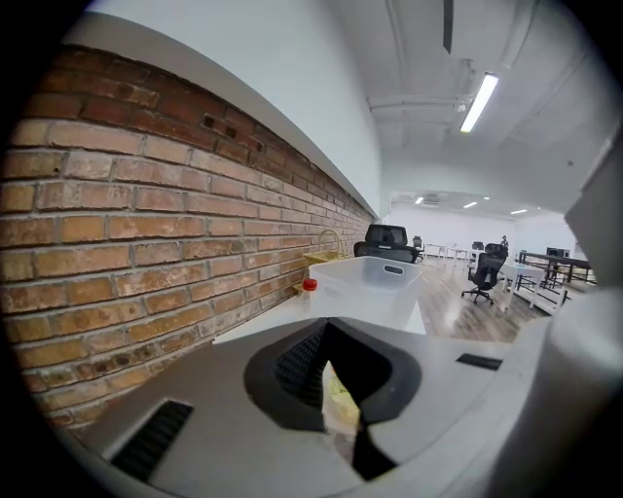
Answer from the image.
(1) At what distance from the camera does the point at x=311, y=299 appear?
[a] 167 mm
[b] 304 mm
[c] 554 mm
Solution: b
(2) Roughly how far is the point at x=311, y=299 from the point at x=257, y=279 in the actual scene?
[a] 134 mm
[b] 64 mm
[c] 281 mm
[d] 592 mm
Solution: c
(3) What's the camera depth reading for the point at x=369, y=159?
[a] 1457 mm
[b] 326 mm
[c] 885 mm
[d] 537 mm
Solution: a
(4) Check whether the point at x=424, y=160 lies at a greater depth than the point at x=325, y=201.
[a] Yes
[b] No
Solution: a
(5) Please report how much more distance separates the camera from the point at x=444, y=289 than from the point at x=257, y=279.
[a] 1250 mm
[b] 1965 mm
[c] 3088 mm
Solution: b
(6) What is the true 3D distance from the point at x=265, y=267 to the point at x=325, y=201?
[a] 340 mm
[b] 589 mm
[c] 1020 mm
Solution: b
(7) Distance from the point at x=444, y=289 to the point at x=424, y=160?
[a] 2709 mm
[b] 5725 mm
Solution: a
